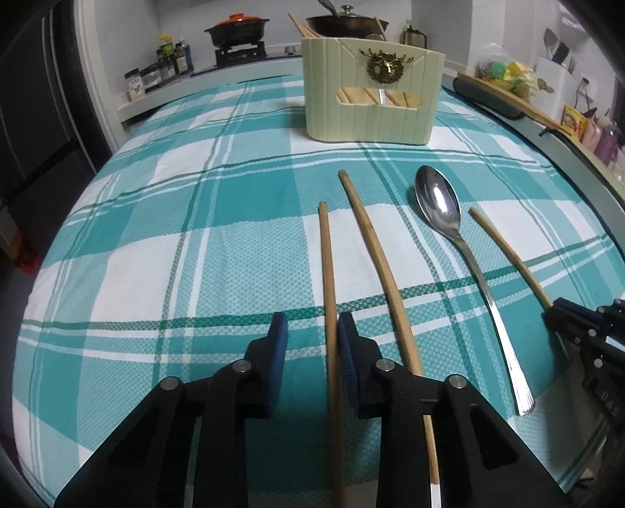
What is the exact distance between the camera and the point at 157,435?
0.138 feet

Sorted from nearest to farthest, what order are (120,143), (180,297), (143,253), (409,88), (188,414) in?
(188,414)
(180,297)
(143,253)
(409,88)
(120,143)

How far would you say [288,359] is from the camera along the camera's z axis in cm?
11.4

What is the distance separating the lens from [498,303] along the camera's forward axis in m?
0.123

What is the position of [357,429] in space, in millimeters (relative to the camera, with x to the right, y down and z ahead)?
(21, 78, 89)

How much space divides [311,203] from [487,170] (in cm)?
23.0

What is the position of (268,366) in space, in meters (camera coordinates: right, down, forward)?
(-0.015, 0.038, 0.079)

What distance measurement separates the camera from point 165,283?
0.143 m

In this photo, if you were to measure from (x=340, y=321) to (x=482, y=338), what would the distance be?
0.088 meters

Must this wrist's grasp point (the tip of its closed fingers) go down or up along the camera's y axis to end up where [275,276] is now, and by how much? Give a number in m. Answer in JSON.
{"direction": "up", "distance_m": 0.024}

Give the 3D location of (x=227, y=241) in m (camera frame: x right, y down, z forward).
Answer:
(-0.059, -0.012, 0.163)

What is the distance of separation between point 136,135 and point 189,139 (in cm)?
24.3

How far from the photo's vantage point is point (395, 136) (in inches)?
9.59

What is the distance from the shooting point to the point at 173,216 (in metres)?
0.186

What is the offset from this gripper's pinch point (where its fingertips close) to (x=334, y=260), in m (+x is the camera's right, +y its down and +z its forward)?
(0.015, -0.034, 0.019)

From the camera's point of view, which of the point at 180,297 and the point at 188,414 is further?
the point at 180,297

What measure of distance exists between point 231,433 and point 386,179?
0.699ft

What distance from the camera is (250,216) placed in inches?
7.02

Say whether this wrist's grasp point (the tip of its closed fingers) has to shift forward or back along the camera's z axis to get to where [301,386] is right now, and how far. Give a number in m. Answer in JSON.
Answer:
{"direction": "back", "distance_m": 0.026}

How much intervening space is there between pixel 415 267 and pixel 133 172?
0.351 meters

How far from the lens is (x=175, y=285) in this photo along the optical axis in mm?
143

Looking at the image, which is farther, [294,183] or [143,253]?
[294,183]

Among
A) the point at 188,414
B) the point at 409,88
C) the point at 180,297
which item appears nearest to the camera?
the point at 188,414

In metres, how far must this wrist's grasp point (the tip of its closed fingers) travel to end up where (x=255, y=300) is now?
0.034

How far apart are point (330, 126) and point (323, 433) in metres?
0.269

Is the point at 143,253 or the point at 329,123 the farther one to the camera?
the point at 329,123

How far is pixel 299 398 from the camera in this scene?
101 millimetres
